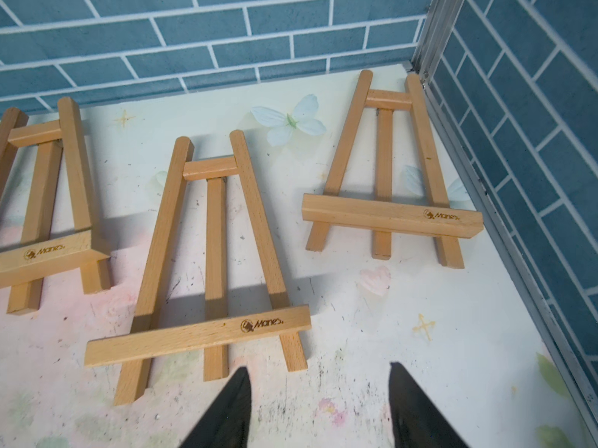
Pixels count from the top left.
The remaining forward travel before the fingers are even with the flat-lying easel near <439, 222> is 186 millimeters.
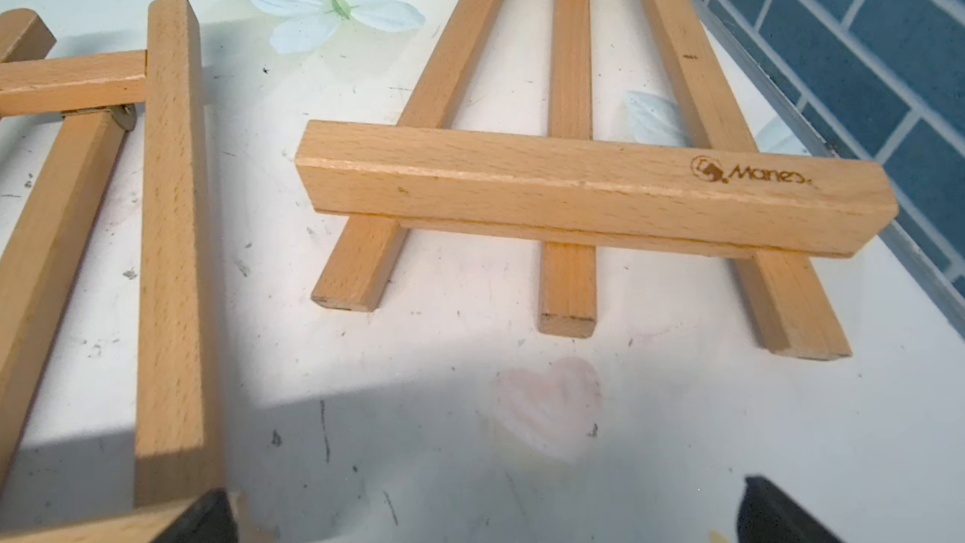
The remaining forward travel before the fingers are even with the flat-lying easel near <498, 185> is 94 millimeters.
